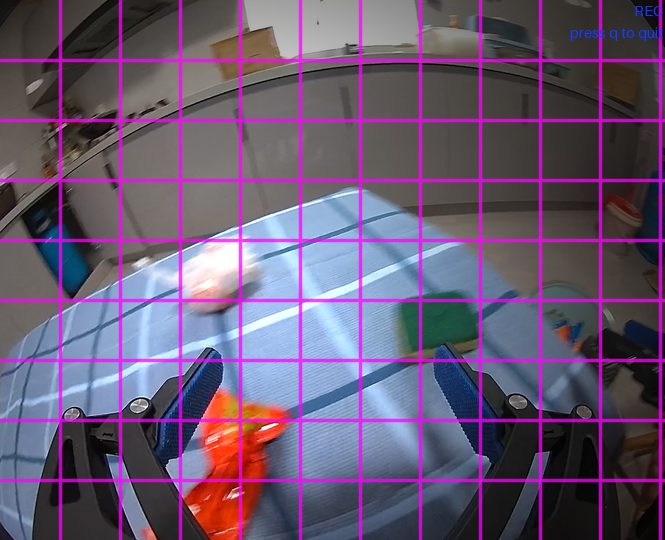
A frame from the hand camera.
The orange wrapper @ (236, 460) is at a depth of 149 millimetres.
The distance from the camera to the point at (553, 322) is 382 millimetres.
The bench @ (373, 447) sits 163 millimetres from the camera.
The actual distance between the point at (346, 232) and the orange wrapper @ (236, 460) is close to 299 millimetres.
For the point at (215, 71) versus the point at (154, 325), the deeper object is the point at (215, 71).
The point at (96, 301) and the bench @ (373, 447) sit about 475 millimetres from each other.
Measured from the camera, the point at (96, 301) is 337 millimetres away.
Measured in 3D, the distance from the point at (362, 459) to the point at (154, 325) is 275 millimetres.
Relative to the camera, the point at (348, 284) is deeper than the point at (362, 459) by 137 millimetres.
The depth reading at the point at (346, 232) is 369 millimetres.
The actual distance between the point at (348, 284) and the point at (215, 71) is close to 1668 millimetres.
